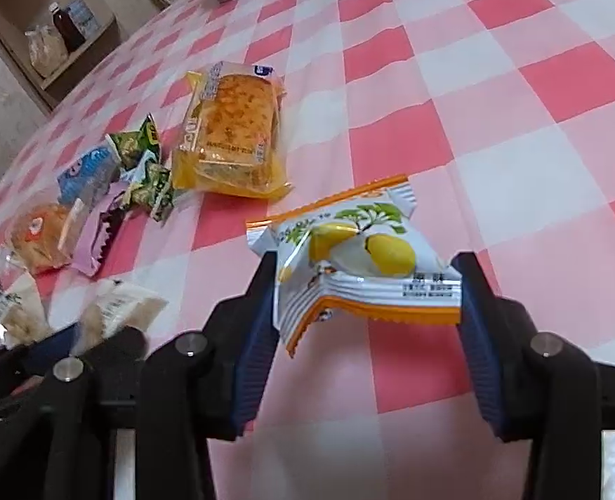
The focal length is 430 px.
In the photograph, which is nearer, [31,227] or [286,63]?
[31,227]

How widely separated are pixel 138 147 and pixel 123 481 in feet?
0.796

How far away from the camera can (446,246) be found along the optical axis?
0.561 ft

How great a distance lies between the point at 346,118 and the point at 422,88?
50 mm

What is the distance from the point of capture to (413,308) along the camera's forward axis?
110 mm

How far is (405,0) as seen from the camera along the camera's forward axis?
1.043 ft

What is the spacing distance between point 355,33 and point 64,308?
12.65 inches

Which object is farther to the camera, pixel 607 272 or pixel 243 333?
pixel 607 272

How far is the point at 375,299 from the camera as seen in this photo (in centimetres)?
11.4

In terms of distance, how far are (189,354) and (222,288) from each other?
0.139 meters

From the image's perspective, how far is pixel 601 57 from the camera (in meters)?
0.178

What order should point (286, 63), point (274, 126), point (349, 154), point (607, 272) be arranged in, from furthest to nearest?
point (286, 63) > point (274, 126) > point (349, 154) > point (607, 272)

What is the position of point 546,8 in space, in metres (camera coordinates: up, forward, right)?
(0.157, 0.222, 0.159)

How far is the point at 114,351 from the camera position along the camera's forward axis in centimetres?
20.2

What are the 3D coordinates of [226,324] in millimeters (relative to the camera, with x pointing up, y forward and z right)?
(-17, 98, -19)

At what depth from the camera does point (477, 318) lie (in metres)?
0.092

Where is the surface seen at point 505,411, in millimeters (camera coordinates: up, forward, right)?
(-31, 69, 34)

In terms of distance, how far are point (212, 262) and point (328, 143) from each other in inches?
3.83

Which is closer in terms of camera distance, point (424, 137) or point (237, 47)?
point (424, 137)

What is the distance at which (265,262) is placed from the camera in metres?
0.121

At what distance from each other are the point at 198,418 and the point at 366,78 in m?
0.252

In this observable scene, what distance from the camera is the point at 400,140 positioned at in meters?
0.221

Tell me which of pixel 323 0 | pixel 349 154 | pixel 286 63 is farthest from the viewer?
pixel 323 0
